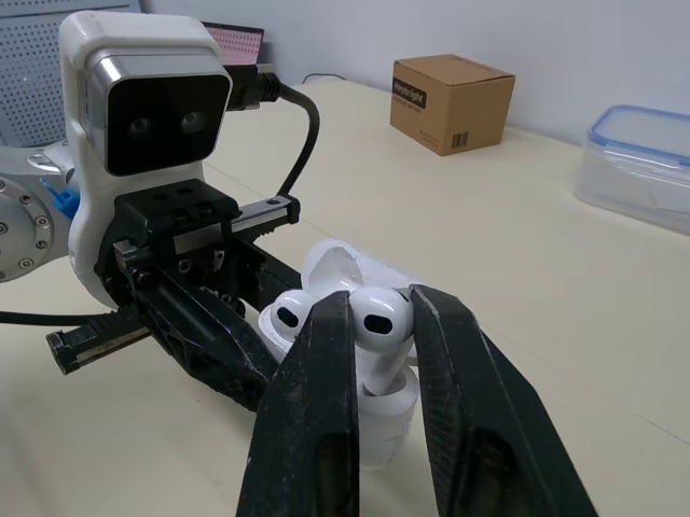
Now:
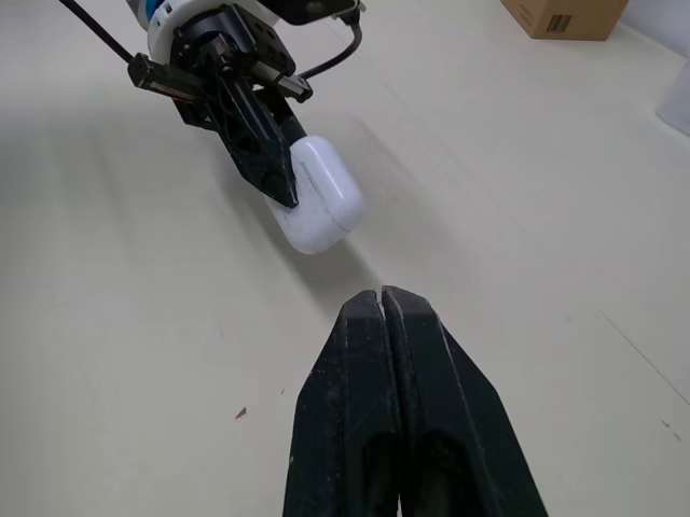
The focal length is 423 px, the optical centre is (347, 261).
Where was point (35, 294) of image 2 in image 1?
out of view
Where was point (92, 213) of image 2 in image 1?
out of view
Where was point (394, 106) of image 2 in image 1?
hidden
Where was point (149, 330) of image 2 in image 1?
out of view
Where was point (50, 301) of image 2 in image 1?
out of view
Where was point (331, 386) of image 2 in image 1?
on the gripper
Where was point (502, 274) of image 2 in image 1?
hidden
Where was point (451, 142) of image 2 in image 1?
hidden
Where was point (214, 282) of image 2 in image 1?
out of view
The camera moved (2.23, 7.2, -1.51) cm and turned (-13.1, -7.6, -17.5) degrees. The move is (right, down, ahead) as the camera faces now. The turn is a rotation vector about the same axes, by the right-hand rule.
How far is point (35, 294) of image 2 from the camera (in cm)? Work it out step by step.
Same point in image 1: out of view, so can't triangulate
Depth by eye ≈ 21.6 cm
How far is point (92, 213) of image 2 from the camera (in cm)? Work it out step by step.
Same point in image 1: out of view, so can't triangulate
Depth by eye ≈ 25.4 cm
